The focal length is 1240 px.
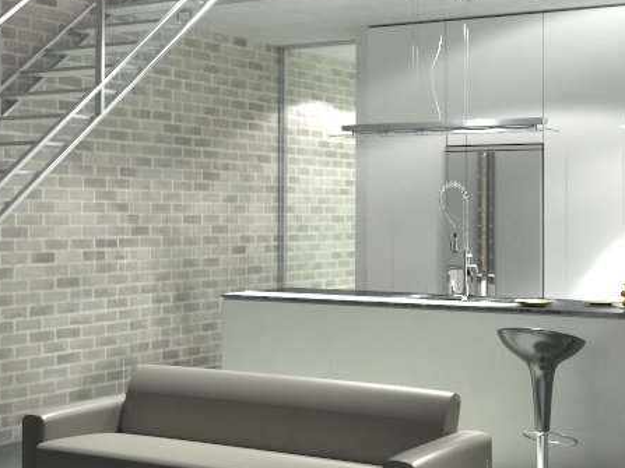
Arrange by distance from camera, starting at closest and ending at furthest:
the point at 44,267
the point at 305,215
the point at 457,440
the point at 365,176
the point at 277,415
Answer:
the point at 457,440 → the point at 277,415 → the point at 44,267 → the point at 365,176 → the point at 305,215

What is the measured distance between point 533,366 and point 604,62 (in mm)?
3061

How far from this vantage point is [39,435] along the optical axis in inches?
234

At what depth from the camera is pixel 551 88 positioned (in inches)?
357

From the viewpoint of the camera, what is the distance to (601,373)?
6981 mm

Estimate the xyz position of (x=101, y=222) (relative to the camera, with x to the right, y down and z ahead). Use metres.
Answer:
(-1.51, -0.08, 8.82)

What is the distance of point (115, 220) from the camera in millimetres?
8955

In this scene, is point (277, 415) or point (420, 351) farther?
point (420, 351)

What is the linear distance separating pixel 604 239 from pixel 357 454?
149 inches

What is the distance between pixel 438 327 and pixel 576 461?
42.6 inches

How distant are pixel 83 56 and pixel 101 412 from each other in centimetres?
321

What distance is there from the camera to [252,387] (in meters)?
6.13

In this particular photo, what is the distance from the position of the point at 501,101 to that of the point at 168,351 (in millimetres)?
3151

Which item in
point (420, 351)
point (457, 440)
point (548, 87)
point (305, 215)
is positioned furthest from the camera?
point (305, 215)

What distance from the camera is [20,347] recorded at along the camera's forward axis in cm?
811

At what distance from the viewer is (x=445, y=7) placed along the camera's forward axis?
29.3 feet

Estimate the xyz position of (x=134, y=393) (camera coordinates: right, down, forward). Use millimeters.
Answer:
(-925, 828, 6440)

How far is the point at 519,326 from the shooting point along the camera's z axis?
7.21 metres

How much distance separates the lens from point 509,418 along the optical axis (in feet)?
23.8

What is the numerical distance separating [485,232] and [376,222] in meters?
0.92

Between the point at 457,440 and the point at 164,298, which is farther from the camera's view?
the point at 164,298

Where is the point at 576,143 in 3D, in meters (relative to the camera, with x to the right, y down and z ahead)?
(1.88, -0.65, 8.98)

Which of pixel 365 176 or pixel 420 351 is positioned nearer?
pixel 420 351
